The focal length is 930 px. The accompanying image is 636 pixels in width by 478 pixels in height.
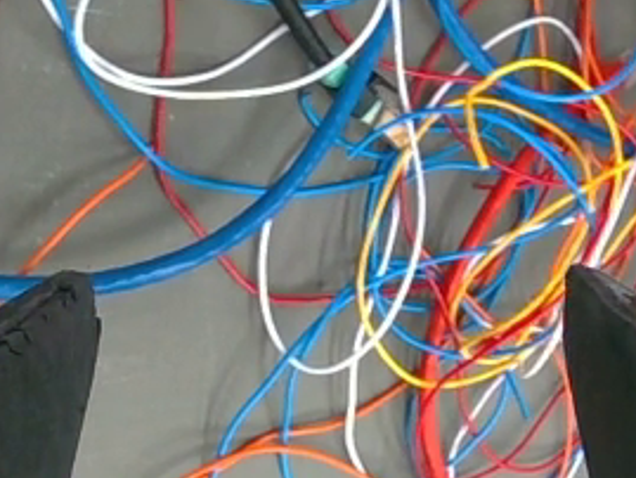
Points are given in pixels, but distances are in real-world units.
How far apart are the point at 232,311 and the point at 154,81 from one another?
0.07 m

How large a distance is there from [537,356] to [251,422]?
0.13 metres

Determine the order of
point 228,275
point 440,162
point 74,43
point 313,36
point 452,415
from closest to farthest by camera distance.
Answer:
point 74,43 < point 313,36 < point 228,275 < point 440,162 < point 452,415

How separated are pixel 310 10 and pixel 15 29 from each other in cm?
8.4

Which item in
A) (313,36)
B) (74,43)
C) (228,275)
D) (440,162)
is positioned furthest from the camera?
(440,162)

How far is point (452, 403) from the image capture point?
1.119ft

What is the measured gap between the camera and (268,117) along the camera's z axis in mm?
266

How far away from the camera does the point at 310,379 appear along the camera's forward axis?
0.30m

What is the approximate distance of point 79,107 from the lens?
0.763 feet

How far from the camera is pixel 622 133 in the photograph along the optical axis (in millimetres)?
325

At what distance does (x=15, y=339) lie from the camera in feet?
0.37

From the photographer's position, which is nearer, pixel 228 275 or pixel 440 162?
pixel 228 275

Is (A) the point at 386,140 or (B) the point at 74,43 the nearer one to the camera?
(B) the point at 74,43

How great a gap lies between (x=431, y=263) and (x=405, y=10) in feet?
0.28

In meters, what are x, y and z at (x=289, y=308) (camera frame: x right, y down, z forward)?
(-0.009, 0.021, 0.288)

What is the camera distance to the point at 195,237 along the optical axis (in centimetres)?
26.2

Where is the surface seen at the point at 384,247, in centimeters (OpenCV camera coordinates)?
(2.1, 0.2, 30.0)

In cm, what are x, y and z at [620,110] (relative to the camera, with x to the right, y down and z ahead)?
(11.7, -5.0, 35.5)

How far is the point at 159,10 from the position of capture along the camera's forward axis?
0.783 feet

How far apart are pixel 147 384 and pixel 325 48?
0.11 meters

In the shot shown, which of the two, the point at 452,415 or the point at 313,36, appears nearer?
the point at 313,36

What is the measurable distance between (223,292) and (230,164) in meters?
0.04

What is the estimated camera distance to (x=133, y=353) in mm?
259
